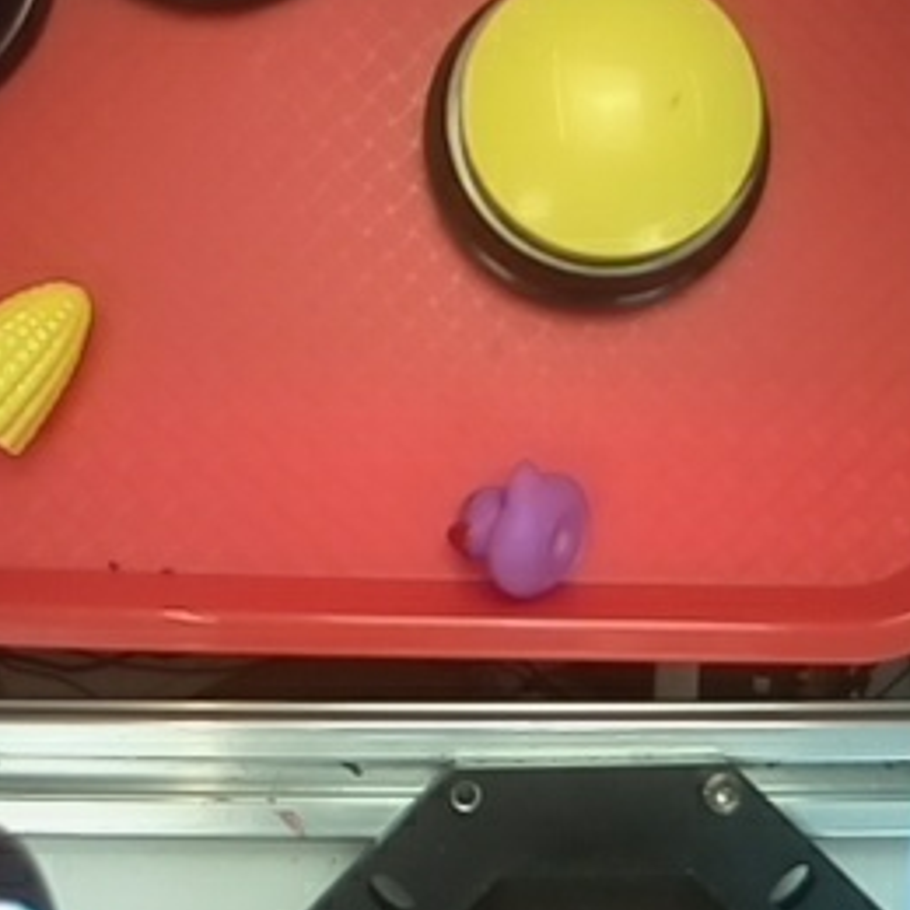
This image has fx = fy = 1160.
Do you know how wide the small purple toy at (530, 530) is in m?
Roughly 0.031 meters.
Compute the depth of the yellow button in camera coordinates. Use m.
Roughly 0.262 meters.
How much distance separates the camera from the small yellow ribbed corn-shaped toy at (8, 365) in m?
Roughly 0.268 meters.
the depth at the red tray in m?
Roughly 0.291 meters.
